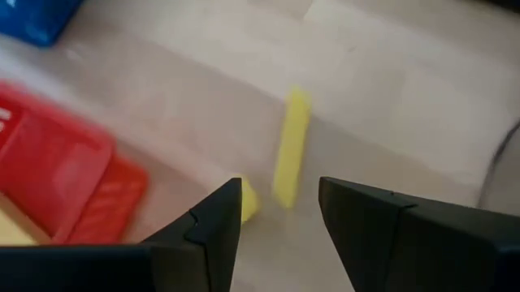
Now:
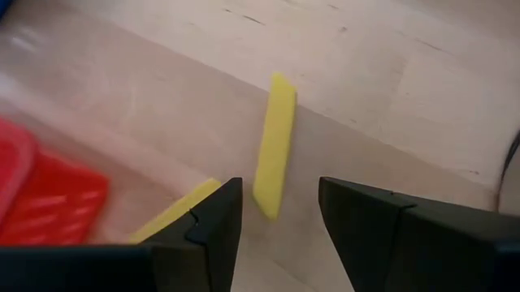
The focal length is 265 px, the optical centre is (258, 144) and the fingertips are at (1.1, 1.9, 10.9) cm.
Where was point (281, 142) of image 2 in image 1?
[296, 145]
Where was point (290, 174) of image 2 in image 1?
[303, 172]
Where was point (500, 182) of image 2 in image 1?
[486, 182]
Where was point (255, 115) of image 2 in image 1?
[273, 122]
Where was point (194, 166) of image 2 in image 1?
[220, 164]
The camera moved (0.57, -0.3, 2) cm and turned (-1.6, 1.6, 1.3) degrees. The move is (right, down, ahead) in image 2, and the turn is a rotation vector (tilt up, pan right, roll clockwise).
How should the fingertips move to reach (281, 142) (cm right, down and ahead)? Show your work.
In image 1: (296, 145)
Lens distortion: small
With the camera's turn undone = (296, 145) rotated by (1.6, -1.6, -1.3) degrees = (288, 137)
Shift in x = 288 - 281 = 7 px, too small to triangulate
Depth by eye ≈ 11.9 cm
Right of the camera = (x - centre x) * depth / focal length = (281 - 258) * 11.9 / 265 = 1.0 cm
Down from the camera = (y - centre y) * depth / focal length = (142 - 144) * 11.9 / 265 = -0.1 cm
Offset = (right, down, depth) - fingertips = (1.0, -0.1, 11.9) - (1.1, 1.9, 10.9) = (-0.1, -2.0, 1.0) cm
Would closing now pinch that exact spot? no
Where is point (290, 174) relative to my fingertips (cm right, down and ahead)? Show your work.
In image 1: (303, 172)
Lens distortion: small
With the camera's turn undone = (303, 172) rotated by (1.6, -1.6, -1.3) degrees = (296, 163)
Shift in y = 163 - 174 = -11 px
Pixels from centre = 163 - 144 = 19 px
Depth = (focal length * move down - pixels from centre * move ahead) / shift = (265 * (-0.3) - 19 * 2) / (-11) = (-79.5 - 38) / (-11) = -117.5 / (-11) = 10.7 cm
Right of the camera = (x - centre x) * depth / focal length = (290 - 258) * 10.7 / 265 = 1.3 cm
Down from the camera = (y - centre y) * depth / focal length = (174 - 144) * 10.7 / 265 = 1.2 cm
Offset = (right, down, depth) - fingertips = (1.3, 1.2, 10.7) - (1.1, 1.9, 10.9) = (0.2, -0.7, -0.2) cm
Would closing now pinch that exact spot? yes
